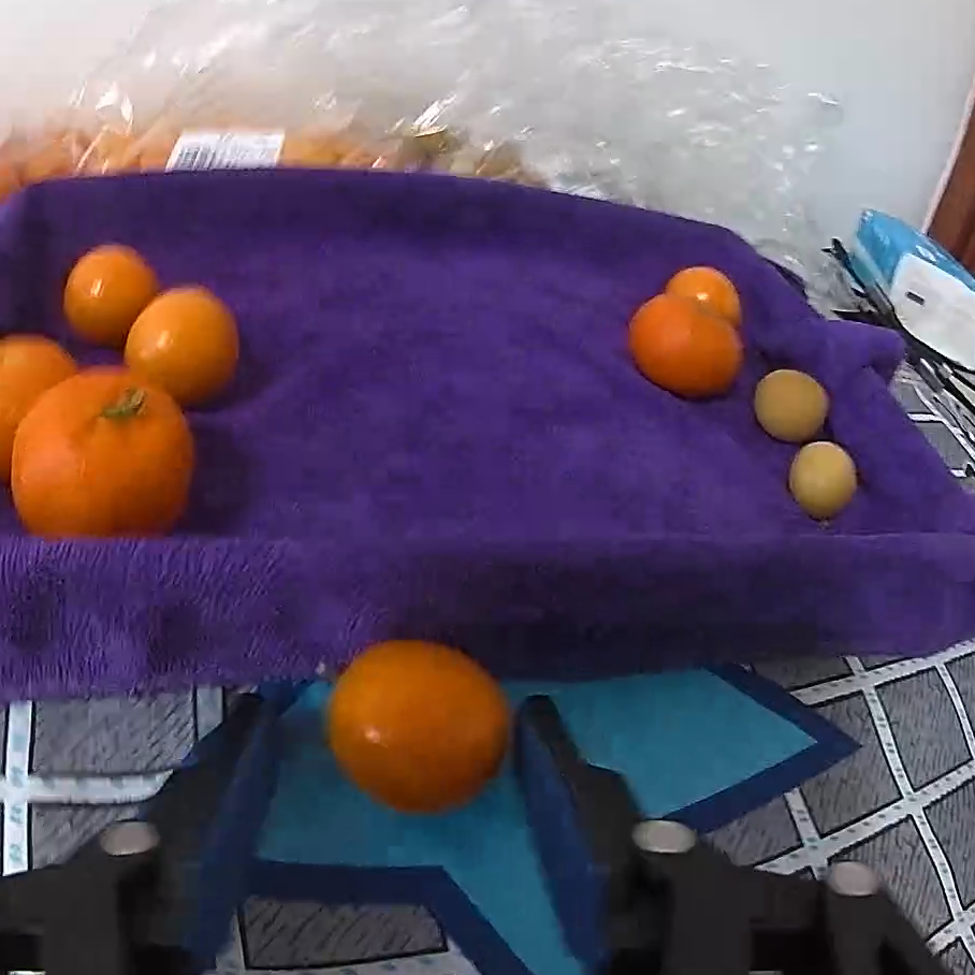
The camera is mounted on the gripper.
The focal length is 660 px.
[request] If this photo were printed as a transparency, would the blue star appear on the left or right when viewed face-up?
[reply] right
[request] Suppose the orange at (416, 724) gets carried past the blue star to its far side. Would it go right or left across the image?
[reply] right
